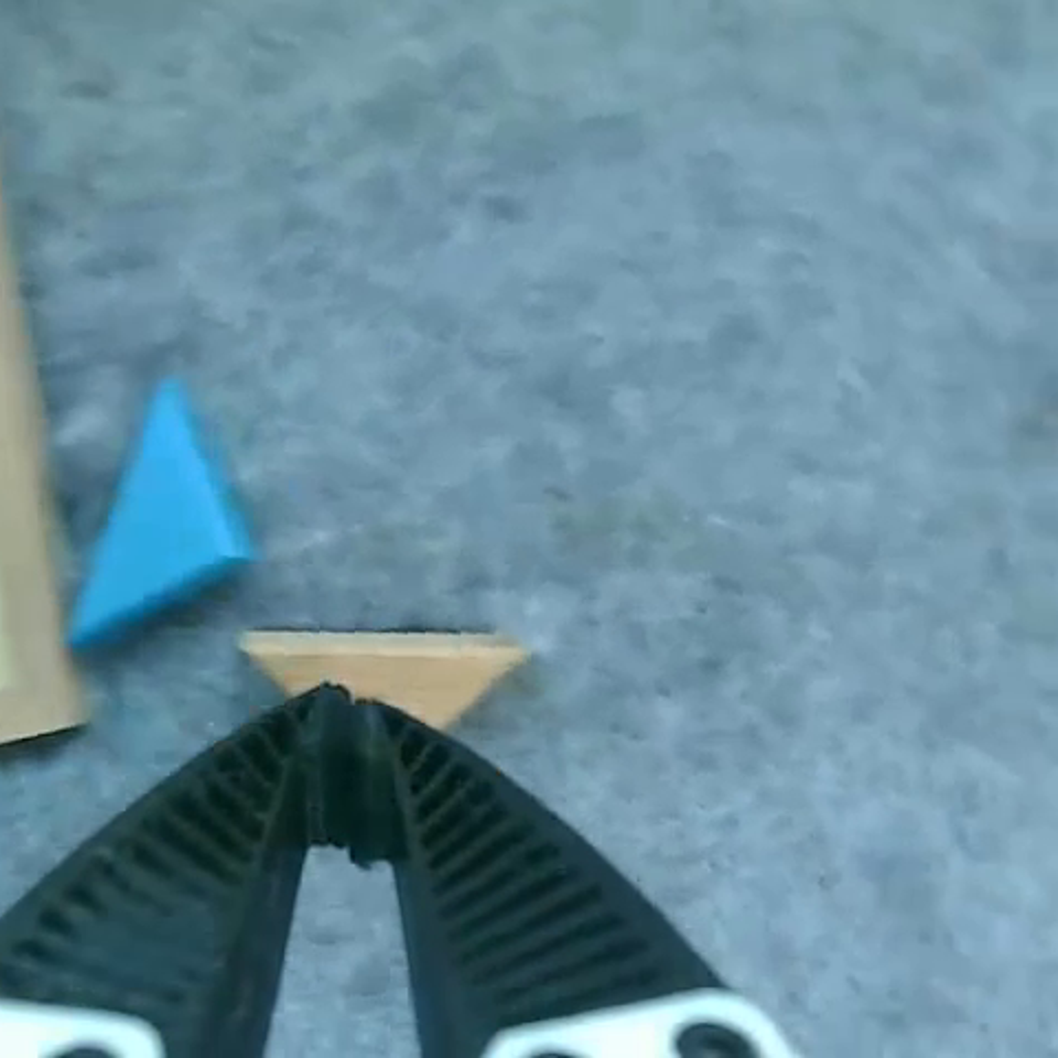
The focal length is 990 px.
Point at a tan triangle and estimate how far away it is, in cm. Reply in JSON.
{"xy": [386, 664], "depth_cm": 16.4}
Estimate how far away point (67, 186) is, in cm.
17.8
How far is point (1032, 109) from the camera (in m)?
0.167
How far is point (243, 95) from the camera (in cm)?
17.6
